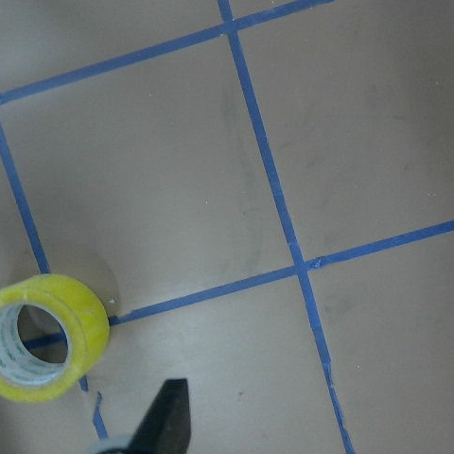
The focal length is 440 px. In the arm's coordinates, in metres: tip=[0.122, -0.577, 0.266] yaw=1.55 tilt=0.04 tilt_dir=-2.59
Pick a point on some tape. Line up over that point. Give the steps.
Tape: at (15, 374)
Where the gripper would land: (307, 270)
Offset right in the picture ~ -0.280 m
Offset up in the picture ~ -0.093 m
Picture right, in the arm's axes = (cos(yaw), sin(yaw)) = (cos(1.55), sin(1.55)) = (0.021, 1.000)
Picture up, in the arm's axes = (-sin(yaw), cos(yaw)) = (-1.000, 0.021)
Move = offset right * picture right + offset up * picture up = -0.280 * (0.021, 1.000) + (-0.093) * (-1.000, 0.021) = (0.087, -0.282) m
New position = tip + move = (0.122, -0.577) + (0.087, -0.282) = (0.209, -0.859) m
Distance to move = sqrt(0.087**2 + (-0.282)**2) = 0.295 m
Lined up to begin with (within 0.02 m)? 0.295 >= 0.02, so no
